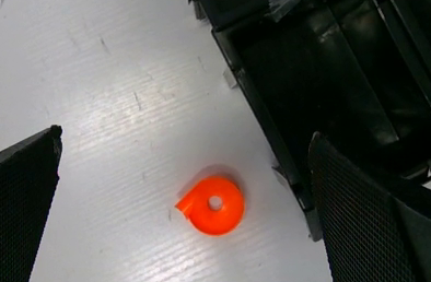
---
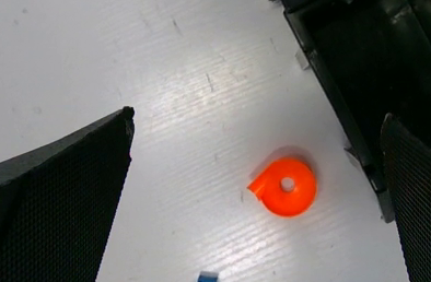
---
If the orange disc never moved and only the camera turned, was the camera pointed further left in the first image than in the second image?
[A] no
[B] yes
[A]
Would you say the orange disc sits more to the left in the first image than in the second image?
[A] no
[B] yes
[B]
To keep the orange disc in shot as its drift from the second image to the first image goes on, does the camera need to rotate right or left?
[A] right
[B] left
[B]
